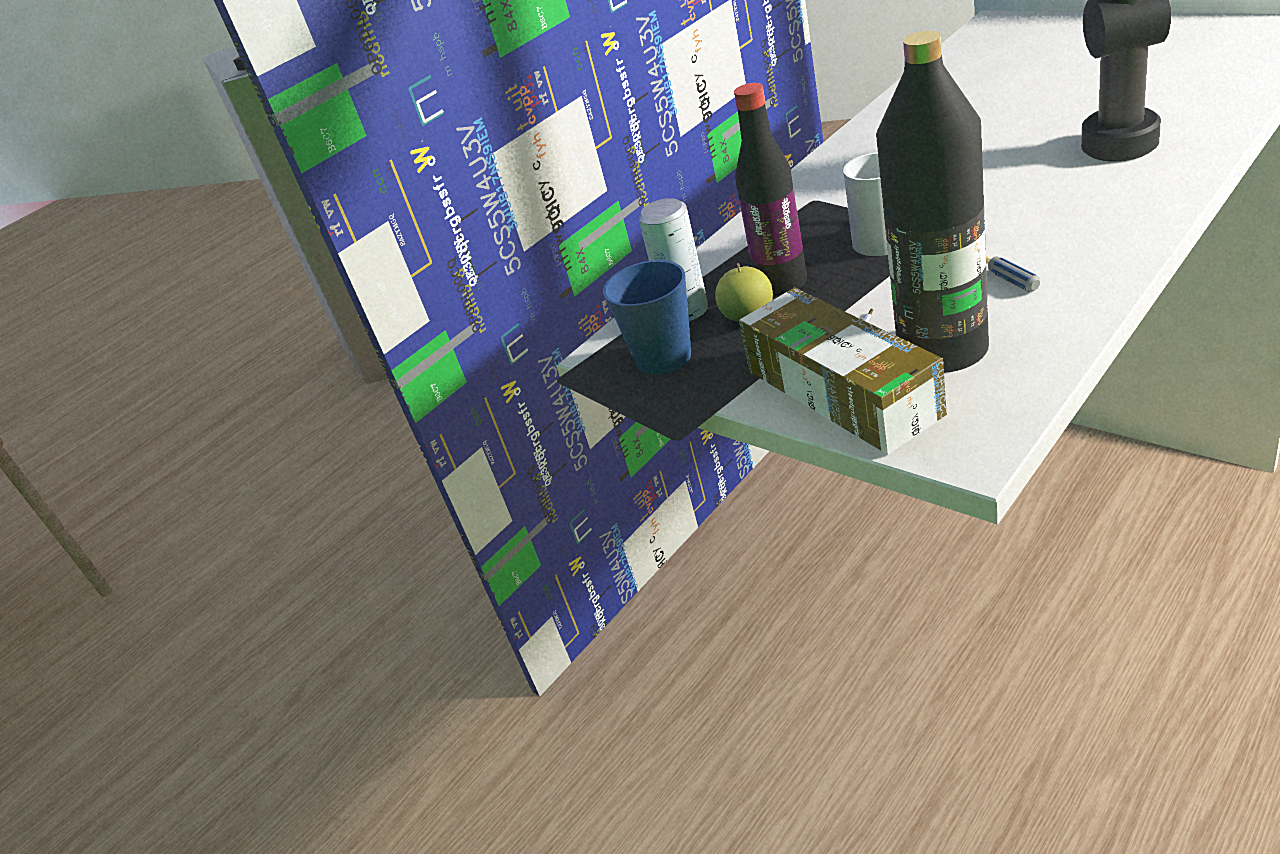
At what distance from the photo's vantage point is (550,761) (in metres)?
1.78

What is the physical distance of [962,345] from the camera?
100.2cm

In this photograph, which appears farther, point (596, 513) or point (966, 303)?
point (596, 513)

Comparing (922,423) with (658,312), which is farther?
(658,312)

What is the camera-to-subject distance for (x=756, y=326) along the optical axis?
103.8 centimetres

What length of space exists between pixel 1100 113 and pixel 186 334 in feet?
9.58

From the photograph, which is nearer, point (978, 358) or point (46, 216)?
point (978, 358)

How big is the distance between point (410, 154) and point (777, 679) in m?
1.04

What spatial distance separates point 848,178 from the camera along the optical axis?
1176mm

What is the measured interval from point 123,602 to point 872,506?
1.67 metres

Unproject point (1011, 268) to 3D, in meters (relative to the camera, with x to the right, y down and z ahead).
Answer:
(0.388, -0.165, 1.103)

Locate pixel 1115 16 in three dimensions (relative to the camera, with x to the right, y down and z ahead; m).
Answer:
(0.524, -0.452, 1.164)

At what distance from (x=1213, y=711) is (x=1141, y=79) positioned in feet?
3.09

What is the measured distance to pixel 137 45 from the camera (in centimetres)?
411.5

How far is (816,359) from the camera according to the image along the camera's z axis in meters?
0.97

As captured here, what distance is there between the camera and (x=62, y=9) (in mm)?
4105

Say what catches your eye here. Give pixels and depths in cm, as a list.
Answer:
- cup (654, 320): 107.5 cm
- can (674, 247): 113.3 cm

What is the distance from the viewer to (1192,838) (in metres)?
1.44
